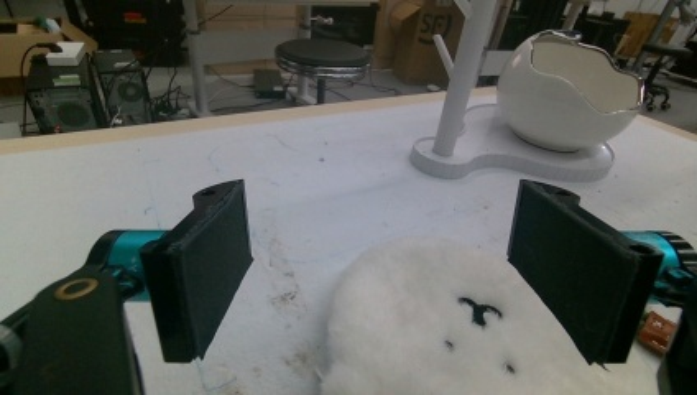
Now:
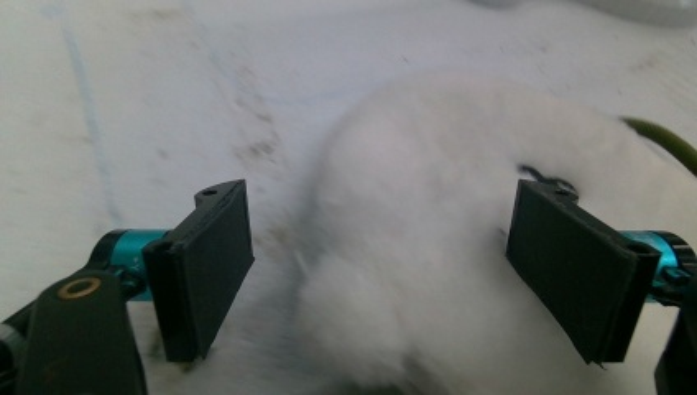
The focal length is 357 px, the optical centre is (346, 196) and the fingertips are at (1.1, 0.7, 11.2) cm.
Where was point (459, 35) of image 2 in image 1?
[424, 202]
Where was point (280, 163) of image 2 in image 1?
[301, 306]
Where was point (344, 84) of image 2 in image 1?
[343, 246]
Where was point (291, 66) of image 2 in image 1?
[306, 235]
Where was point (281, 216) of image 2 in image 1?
[303, 344]
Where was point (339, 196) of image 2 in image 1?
[341, 326]
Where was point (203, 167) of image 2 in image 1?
[249, 312]
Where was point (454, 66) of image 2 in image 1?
[421, 226]
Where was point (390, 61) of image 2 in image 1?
[375, 227]
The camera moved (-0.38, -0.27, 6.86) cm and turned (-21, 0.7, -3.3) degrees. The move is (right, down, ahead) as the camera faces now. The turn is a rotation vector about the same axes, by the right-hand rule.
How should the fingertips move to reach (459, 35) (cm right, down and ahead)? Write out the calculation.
Match in image 1: (424, 202)
Lens distortion: small
With the camera's turn undone = (424, 202) rotated by (21, -0.7, 3.3) degrees = (428, 71)
Disparity in y = 71 − 35 = 36 px
Pixels from centre = 71 − 196 = -125 px
Depth = (focal length × move down − pixels from centre × move ahead) / disparity = (357 × (-0.27) − (-125) × 6.86) / 36 = (-96.39 − (-857.5)) / 36 = 761.11 / 36 = 21.1 cm
Right of the camera = (x − centre x) × depth / focal length = (459 − 346) × 21.1 / 357 = 6.7 cm
Down from the camera = (y − centre y) × depth / focal length = (35 − 196) × 21.1 / 357 = -9.5 cm
Offset = (right, down, depth) − fingertips = (6.7, -9.5, 21.1) − (1.1, 0.7, 11.2) = (5.6, -10.2, 9.9) cm
Between the fingers? no
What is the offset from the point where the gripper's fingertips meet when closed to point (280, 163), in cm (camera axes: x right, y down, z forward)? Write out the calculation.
Match in image 1: (301, 306)
Lens distortion: small
With the camera's turn undone = (301, 306) rotated by (21, -0.7, 3.3) degrees = (296, 169)
Disparity in x = 296 − 280 = 16 px
Pixels from centre = 296 − 346 = -50 px
Depth = (focal length × move right − pixels from centre × move ahead) / disparity = (357 × (-0.38) − (-50) × 6.86) / 16 = (-135.66 − (-343)) / 16 = 207.34 / 16 = 13.0 cm
Right of the camera = (x − centre x) × depth / focal length = (280 − 346) × 13.0 / 357 = -2.4 cm
Down from the camera = (y − centre y) × depth / focal length = (163 − 196) × 13.0 / 357 = -1.2 cm
Offset = (right, down, depth) − fingertips = (-2.4, -1.2, 13.0) − (1.1, 0.7, 11.2) = (-3.5, -1.9, 1.8) cm
Between the fingers? no
